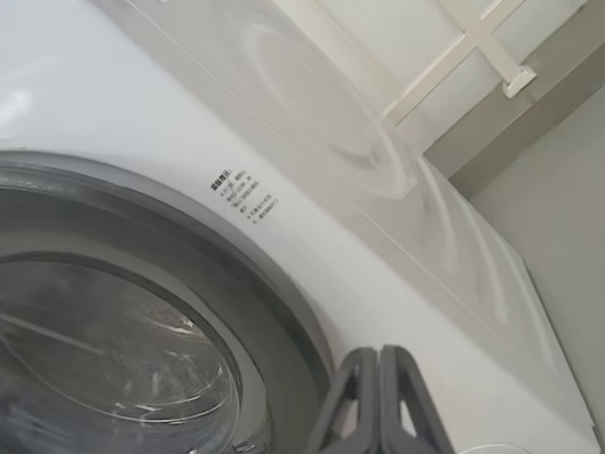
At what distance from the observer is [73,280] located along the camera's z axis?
551 millimetres

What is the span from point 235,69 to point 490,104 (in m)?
0.90

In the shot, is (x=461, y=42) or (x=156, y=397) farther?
(x=461, y=42)

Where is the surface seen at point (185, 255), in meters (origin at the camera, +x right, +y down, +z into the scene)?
(-0.089, 0.023, 0.438)

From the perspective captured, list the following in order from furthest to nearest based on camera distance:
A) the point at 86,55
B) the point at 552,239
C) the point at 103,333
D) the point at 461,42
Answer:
the point at 461,42
the point at 552,239
the point at 103,333
the point at 86,55

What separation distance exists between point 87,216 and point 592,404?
592mm

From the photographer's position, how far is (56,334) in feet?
1.96

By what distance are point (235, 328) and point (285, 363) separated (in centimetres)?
5.2

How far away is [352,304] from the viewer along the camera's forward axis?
1.603ft

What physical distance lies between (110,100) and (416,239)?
0.29 meters

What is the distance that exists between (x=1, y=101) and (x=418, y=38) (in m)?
0.98

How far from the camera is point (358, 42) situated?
126.0 cm

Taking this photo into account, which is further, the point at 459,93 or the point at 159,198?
the point at 459,93

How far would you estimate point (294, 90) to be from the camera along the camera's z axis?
55.5 cm

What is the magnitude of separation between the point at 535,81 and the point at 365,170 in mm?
855

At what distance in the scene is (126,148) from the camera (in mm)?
450

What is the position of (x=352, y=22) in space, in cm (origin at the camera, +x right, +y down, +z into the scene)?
(10.9, -44.0, 124.2)

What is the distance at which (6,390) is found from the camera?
62.0 centimetres

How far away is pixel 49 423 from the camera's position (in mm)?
643

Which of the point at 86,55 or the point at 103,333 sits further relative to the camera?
the point at 103,333

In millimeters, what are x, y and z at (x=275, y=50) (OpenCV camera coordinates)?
(-27, -176, 583)

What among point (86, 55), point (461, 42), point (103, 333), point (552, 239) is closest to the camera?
point (86, 55)

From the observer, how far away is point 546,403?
51.6 centimetres
